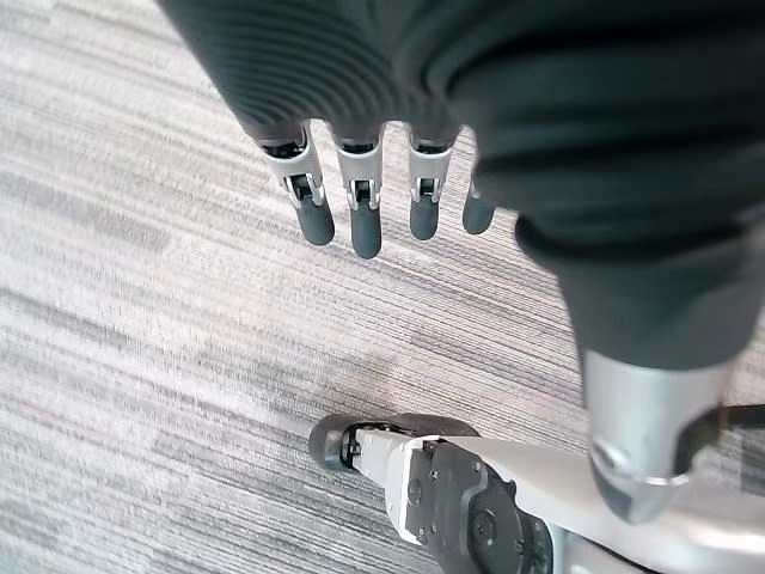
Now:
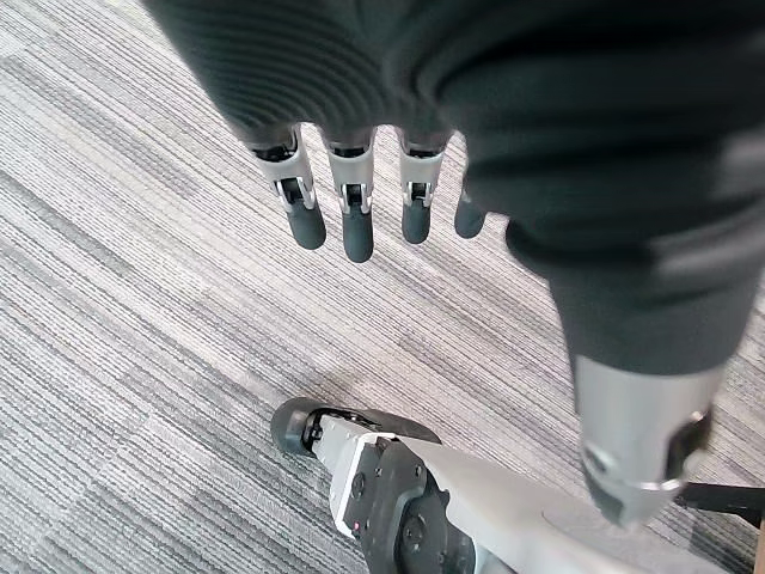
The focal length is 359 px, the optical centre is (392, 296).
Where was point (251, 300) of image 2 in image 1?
[254, 338]
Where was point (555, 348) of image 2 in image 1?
hidden
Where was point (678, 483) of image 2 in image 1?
on the gripper
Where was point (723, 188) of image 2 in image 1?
on the gripper
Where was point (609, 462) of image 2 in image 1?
on the gripper
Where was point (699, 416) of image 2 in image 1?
on the gripper
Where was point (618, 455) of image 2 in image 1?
on the gripper
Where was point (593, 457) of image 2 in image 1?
on the gripper
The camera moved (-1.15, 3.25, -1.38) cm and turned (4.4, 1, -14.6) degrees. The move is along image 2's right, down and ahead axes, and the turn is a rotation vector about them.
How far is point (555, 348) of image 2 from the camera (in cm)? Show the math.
Match in image 1: hidden, so can't triangulate
Depth by eye ≈ 46.7 cm
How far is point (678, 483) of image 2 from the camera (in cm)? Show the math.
Match in image 1: it moves with the camera, so can't triangulate
Depth by eye ≈ 6.0 cm
